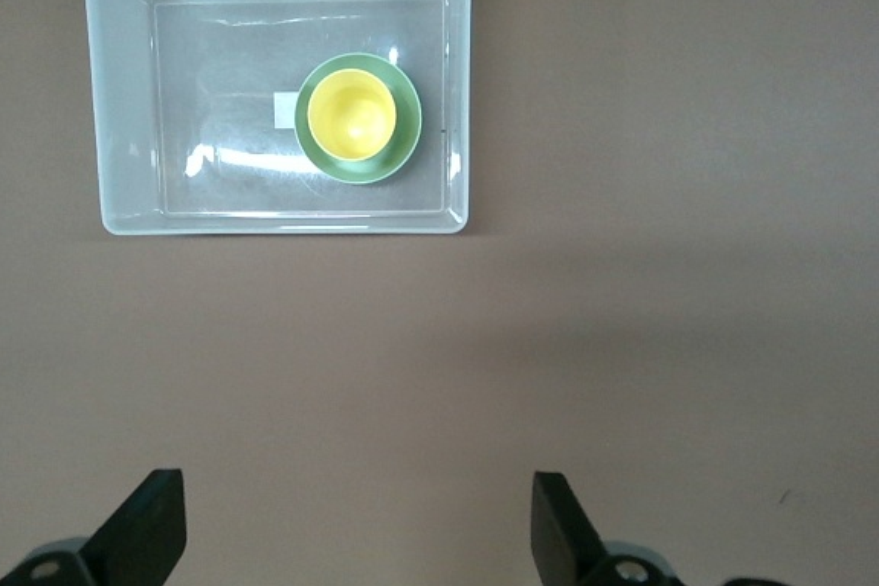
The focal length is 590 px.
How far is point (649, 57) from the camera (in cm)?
57.5
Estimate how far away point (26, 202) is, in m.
0.61
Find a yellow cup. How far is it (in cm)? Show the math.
Position in the image: (351, 113)
Edges: (351, 69), (351, 160)
Size in pixels = 160 - 69 = 91 px
Actual size ≈ 8.1 cm
Distance = focal length × actual size / size in pixels = 590 × 8.1 / 91 = 52.5 cm
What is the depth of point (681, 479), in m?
0.64
